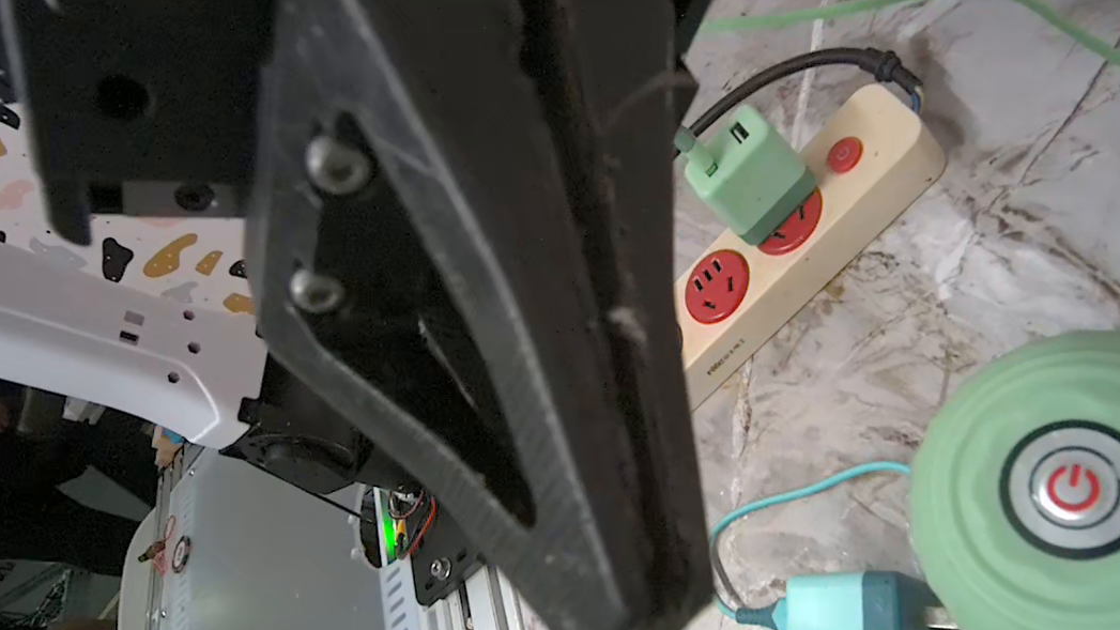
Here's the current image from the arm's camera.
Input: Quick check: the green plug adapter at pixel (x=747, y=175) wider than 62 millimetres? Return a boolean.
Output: False
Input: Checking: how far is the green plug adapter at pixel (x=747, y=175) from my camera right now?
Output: 308 millimetres
